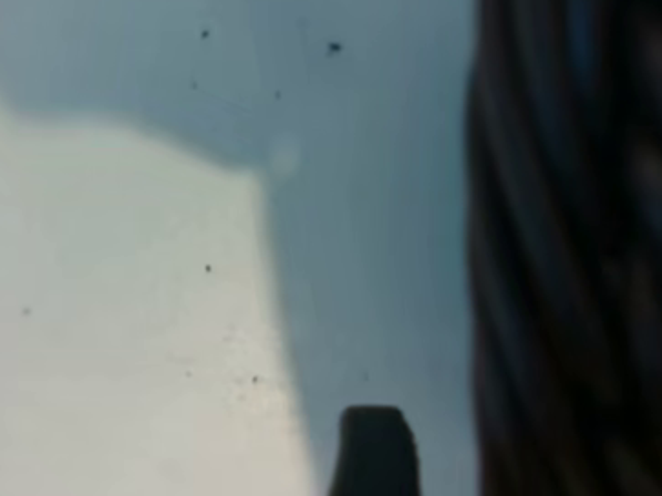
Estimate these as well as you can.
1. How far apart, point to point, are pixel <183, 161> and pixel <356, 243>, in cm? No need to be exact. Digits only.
4
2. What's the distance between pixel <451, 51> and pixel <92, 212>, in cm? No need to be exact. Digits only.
8
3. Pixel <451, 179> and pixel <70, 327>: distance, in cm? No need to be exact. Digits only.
9
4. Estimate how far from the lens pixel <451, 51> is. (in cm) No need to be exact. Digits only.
20
